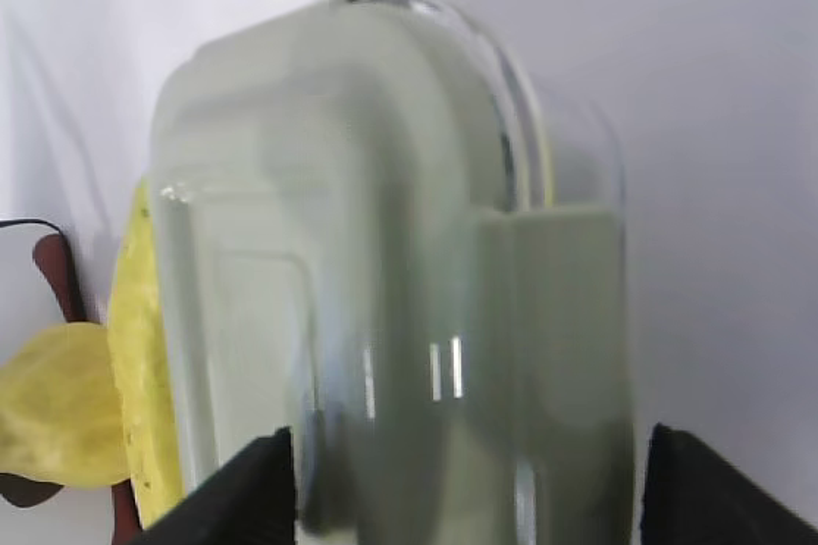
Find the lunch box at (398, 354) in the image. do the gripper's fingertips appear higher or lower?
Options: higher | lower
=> lower
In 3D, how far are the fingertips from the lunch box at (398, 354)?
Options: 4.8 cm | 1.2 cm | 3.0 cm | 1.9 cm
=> 3.0 cm
